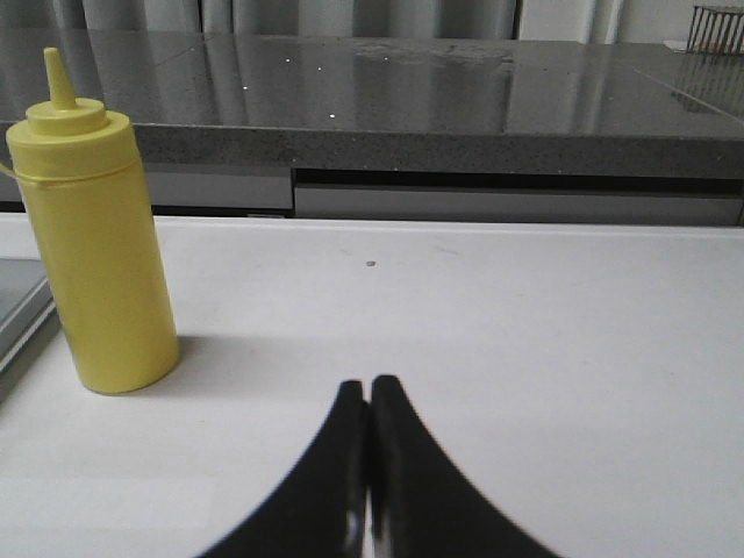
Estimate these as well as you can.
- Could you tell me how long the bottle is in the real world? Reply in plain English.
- Judging from the image, the bottle is about 197 millimetres long.
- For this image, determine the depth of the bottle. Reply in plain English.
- The distance between the lens and the bottle is 289 millimetres.
